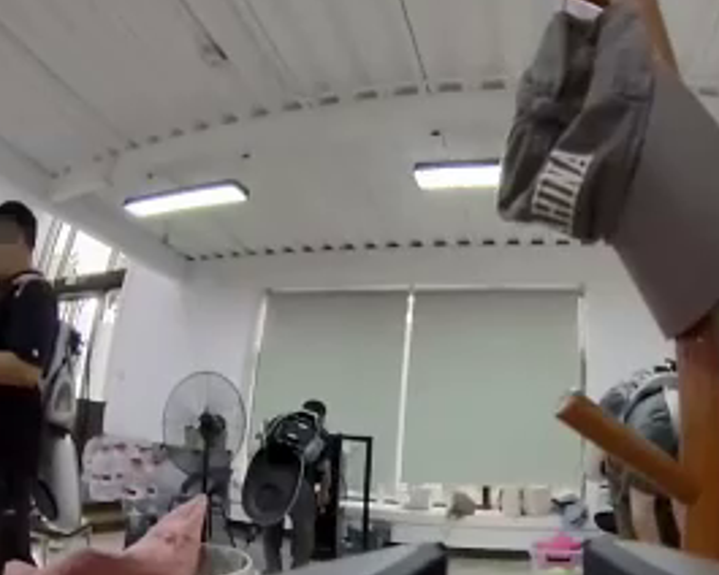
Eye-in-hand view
Q: What distance separates pixel (x=253, y=375) from the camera, in metres?
A: 4.37 m
Q: Compute the depth of pixel (x=535, y=459) in camera coordinates. (Unit: metres)
A: 3.05 m
Q: is the camera less than 8 m away from pixel (x=549, y=372)
A: yep
Q: Say the depth of pixel (x=373, y=183). (Unit: metres)
A: 3.14 m
